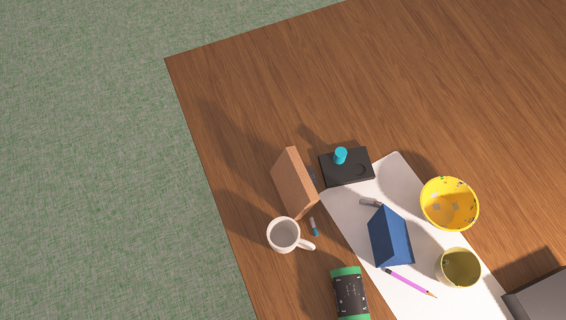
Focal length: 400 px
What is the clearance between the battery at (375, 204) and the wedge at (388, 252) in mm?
30 mm

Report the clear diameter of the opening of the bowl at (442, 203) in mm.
116 mm

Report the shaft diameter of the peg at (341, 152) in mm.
28 mm

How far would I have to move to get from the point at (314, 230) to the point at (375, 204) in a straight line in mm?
152 mm

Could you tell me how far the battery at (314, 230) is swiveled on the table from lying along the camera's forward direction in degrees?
17°

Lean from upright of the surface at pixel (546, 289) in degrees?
90°

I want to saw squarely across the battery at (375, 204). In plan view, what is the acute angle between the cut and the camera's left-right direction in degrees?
80°

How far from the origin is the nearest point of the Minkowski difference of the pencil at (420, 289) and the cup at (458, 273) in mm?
30 mm

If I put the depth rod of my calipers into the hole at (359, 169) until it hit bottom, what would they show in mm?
4 mm

